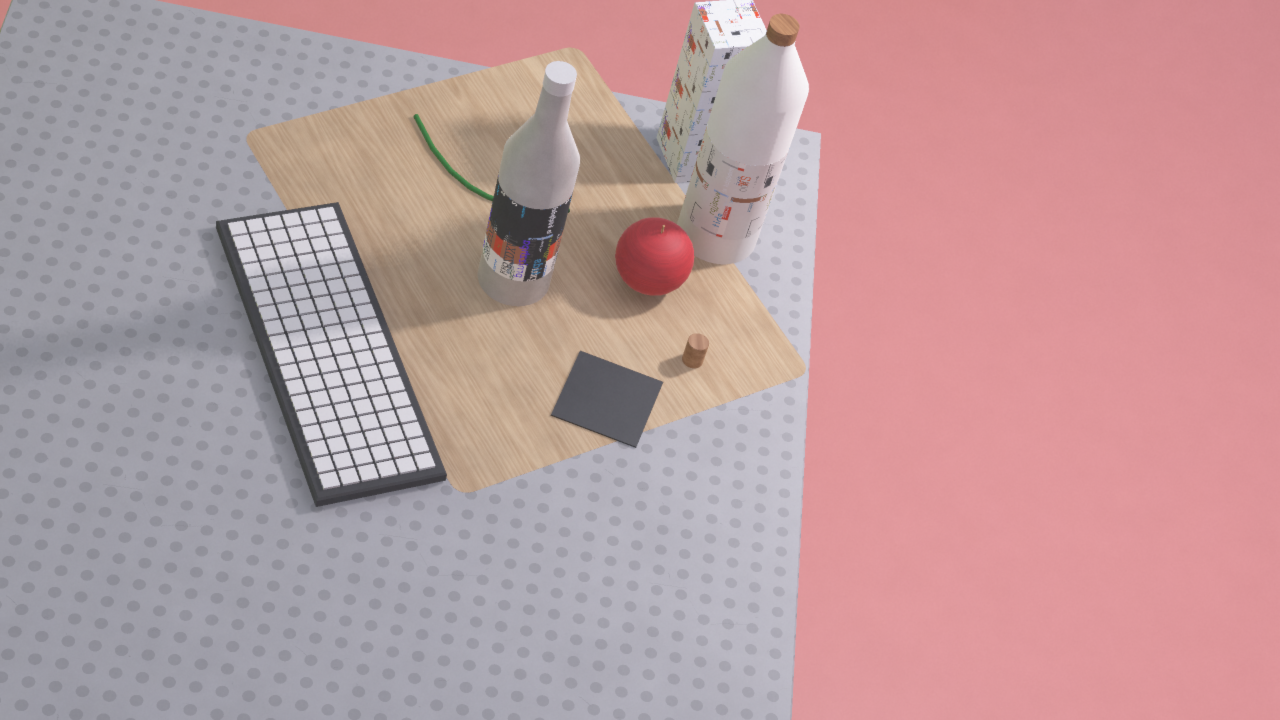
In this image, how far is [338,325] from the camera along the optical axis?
2.345 metres

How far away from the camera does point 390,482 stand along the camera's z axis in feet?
7.358

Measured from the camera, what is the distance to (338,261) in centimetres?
239.7

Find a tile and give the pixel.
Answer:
(607, 399)

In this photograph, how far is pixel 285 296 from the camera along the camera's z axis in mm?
2355

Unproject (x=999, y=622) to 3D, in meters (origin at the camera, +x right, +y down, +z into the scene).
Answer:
(0.500, 0.365, 3.277)

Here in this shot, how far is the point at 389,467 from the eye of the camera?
7.381 ft

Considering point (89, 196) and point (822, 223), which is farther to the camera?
point (822, 223)

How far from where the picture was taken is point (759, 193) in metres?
2.439

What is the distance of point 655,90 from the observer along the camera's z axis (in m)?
3.807

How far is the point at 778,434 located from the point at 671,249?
220 mm

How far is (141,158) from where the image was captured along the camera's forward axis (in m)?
2.455

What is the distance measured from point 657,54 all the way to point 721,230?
1.431 metres

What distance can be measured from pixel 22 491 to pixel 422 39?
5.701 ft

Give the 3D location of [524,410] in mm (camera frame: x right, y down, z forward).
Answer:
(-115, 50, 2345)

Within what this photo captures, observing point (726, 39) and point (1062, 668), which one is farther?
point (1062, 668)

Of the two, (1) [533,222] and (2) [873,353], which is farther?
(2) [873,353]

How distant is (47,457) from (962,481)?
159.3cm
